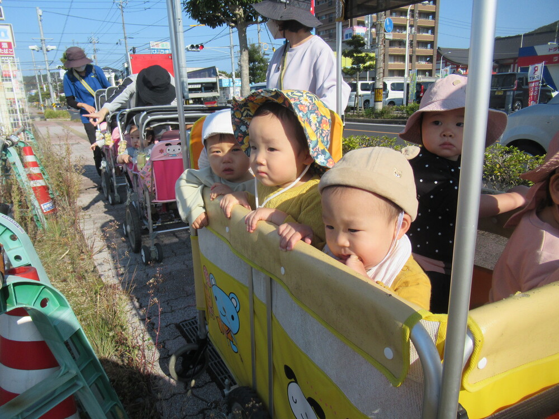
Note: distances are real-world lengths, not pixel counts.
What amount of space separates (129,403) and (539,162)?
4.37 meters

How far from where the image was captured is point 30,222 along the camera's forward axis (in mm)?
4820

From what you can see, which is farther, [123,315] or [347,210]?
[123,315]

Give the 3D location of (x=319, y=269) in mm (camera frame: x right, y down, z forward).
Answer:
(107, 161, 1039)

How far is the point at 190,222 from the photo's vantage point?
2.14 m

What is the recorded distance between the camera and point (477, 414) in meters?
0.89

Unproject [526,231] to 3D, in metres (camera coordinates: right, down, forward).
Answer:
(1.02, 0.09, 1.60)

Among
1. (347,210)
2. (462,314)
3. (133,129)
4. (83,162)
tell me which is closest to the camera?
(462,314)

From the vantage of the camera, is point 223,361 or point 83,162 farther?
point 83,162

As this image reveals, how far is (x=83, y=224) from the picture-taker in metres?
5.79

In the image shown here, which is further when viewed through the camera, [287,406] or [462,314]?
[287,406]

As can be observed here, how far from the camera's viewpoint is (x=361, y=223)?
4.09ft

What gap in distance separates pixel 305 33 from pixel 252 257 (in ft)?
7.56

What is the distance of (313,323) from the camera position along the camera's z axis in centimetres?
115

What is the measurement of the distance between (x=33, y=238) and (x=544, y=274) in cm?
482

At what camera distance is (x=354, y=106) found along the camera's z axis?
92.8 feet

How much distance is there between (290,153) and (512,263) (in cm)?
104

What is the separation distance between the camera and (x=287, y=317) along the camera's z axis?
133 cm

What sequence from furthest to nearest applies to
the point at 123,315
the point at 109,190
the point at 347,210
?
the point at 109,190 → the point at 123,315 → the point at 347,210

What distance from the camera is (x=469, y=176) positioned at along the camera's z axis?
655 mm

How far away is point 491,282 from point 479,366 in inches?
56.0

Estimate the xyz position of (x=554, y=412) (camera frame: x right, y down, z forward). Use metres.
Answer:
(0.75, 0.55, 1.05)

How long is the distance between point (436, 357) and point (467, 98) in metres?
0.47
